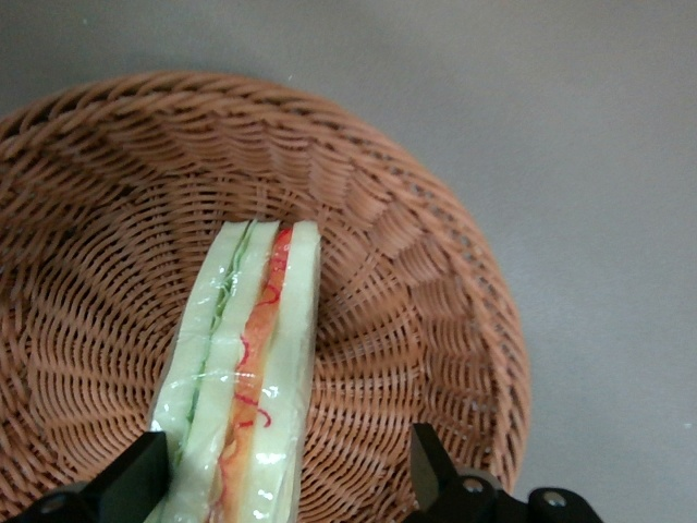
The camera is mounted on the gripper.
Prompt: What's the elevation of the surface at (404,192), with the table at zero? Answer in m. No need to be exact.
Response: It's 0.06 metres up.

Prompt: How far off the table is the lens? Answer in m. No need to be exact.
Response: The camera is at 0.23 metres.

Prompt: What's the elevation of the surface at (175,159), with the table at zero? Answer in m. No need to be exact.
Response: It's 0.02 metres up.

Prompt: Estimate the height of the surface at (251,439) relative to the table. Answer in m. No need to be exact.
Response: It's 0.10 metres up.

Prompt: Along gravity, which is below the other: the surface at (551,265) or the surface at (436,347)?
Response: The surface at (551,265) is lower.

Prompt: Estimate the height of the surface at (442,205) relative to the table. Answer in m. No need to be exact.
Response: Its height is 0.06 metres.

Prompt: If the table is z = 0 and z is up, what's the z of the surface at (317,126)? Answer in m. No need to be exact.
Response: Its height is 0.06 metres.

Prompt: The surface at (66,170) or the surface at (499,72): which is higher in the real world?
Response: The surface at (66,170) is higher.

